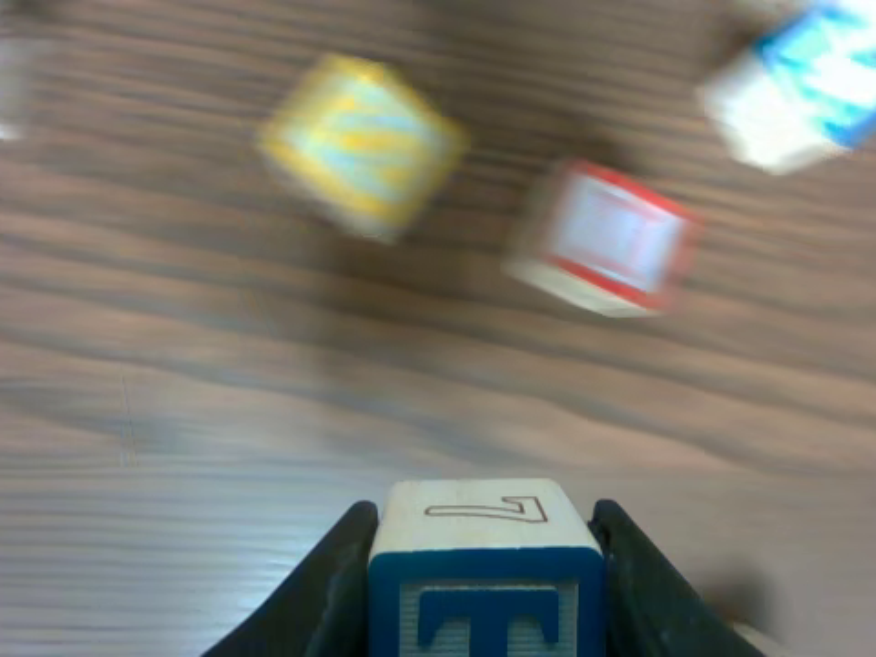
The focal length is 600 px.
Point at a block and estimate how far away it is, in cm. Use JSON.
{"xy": [484, 555], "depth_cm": 7.3}
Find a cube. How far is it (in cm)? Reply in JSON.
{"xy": [809, 92], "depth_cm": 16.2}
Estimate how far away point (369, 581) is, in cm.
7.2
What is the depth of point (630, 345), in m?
0.18
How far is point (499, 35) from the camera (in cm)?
17.7
